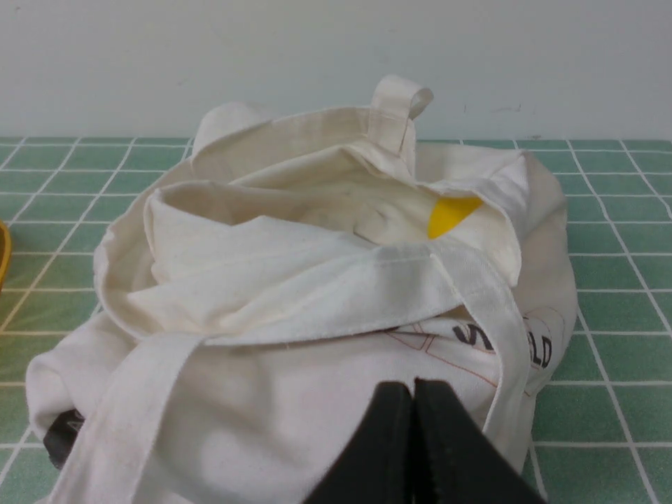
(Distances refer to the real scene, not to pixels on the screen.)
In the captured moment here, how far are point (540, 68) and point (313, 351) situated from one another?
1.468ft

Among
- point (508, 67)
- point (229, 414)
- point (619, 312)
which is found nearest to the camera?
point (229, 414)

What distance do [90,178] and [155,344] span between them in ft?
1.259

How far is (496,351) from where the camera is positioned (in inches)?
9.41

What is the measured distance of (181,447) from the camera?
0.736ft

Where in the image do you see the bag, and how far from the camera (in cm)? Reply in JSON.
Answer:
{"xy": [295, 294], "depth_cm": 25.3}

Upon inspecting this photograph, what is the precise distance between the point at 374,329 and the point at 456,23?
408 millimetres

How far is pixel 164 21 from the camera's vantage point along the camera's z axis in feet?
1.916

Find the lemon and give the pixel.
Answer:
[449,213]

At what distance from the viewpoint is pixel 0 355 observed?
39.2cm

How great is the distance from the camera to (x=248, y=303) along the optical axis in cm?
26.1

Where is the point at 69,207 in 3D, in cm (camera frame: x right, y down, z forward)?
(-21.8, -3.6, 53.9)

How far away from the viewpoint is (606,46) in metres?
0.570

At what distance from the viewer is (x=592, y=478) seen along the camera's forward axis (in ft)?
0.981

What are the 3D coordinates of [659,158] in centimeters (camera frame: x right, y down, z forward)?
(30.8, -8.9, 58.9)

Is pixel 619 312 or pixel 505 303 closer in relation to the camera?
pixel 505 303

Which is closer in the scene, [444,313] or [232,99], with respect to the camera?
[444,313]

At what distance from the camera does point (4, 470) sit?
0.324 metres

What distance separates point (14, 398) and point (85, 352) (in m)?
0.128
